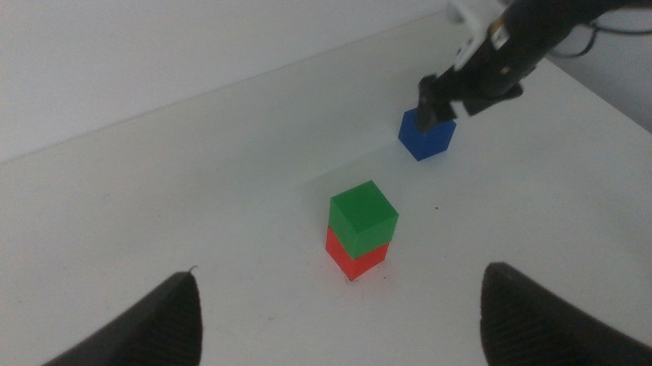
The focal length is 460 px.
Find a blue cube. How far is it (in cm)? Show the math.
Position in the image: (424, 143)
Opposite edges: (401, 130), (449, 144)
Span in the image = sqrt((449 - 401)^2 + (144 - 130)^2) = 50 px
True span ≈ 6.8 cm
Distance = focal length * true span / span in the image = 460 * 6.8 / 50 = 62.6 cm
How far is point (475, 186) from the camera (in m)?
0.612
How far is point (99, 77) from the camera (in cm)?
59.9
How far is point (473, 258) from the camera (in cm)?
54.4
